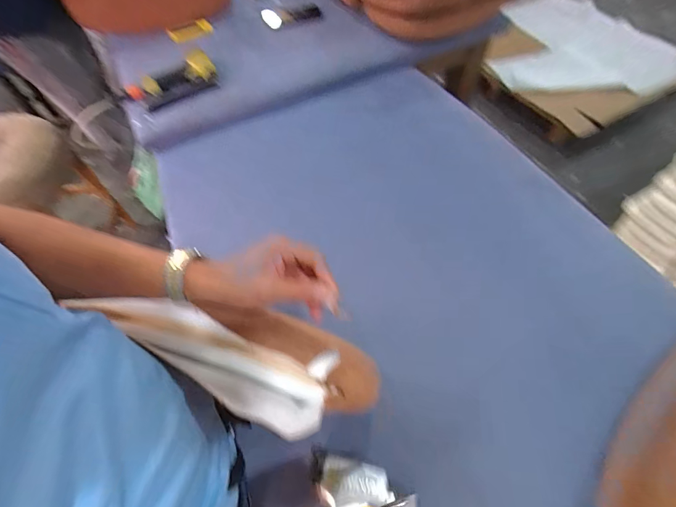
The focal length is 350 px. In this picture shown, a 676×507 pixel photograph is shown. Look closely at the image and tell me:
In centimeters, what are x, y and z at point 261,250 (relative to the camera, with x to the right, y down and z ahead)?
(-7.6, -0.3, 35.0)

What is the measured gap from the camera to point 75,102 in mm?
1039

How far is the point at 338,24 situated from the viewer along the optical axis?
3.366 feet

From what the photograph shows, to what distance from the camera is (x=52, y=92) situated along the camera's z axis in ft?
3.383

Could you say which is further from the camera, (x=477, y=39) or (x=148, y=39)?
(x=148, y=39)

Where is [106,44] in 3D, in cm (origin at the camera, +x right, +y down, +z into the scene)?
(-71.5, -64.4, 108.4)

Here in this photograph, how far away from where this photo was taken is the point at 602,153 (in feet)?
5.346

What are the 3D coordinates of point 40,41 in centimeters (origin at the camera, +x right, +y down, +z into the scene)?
(-80.4, -57.4, 95.0)

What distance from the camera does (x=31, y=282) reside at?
235 millimetres

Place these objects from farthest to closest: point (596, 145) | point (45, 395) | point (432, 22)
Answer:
point (596, 145) > point (432, 22) > point (45, 395)

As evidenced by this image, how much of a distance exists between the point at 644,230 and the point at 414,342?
3.188 ft

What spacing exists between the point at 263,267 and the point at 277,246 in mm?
29

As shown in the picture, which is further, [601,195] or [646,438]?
[601,195]

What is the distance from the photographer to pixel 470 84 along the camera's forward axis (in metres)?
1.139

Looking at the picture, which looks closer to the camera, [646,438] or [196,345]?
[196,345]

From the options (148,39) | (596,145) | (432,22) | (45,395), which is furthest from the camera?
(596,145)

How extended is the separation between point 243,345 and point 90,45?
1.184 m

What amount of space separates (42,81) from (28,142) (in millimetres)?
367

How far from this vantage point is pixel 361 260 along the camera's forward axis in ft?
3.092

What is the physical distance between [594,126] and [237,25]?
1.608m

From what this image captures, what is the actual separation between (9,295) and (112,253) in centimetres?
13.5

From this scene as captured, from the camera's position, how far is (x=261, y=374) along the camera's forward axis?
375mm

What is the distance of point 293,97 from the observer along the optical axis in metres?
0.906
